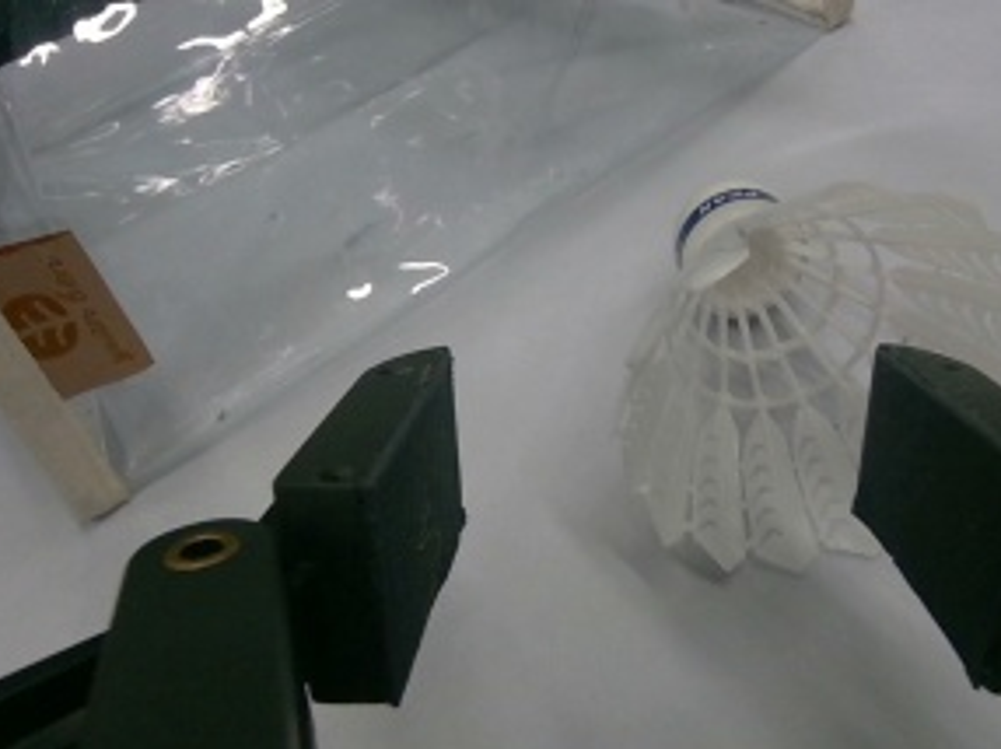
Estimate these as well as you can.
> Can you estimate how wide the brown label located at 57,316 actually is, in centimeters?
1.9 cm
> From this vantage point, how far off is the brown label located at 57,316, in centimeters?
14.1 cm
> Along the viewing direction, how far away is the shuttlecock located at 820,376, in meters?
0.150 m
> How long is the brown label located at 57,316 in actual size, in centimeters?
3.0 cm
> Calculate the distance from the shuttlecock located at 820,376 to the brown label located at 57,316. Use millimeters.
145 mm
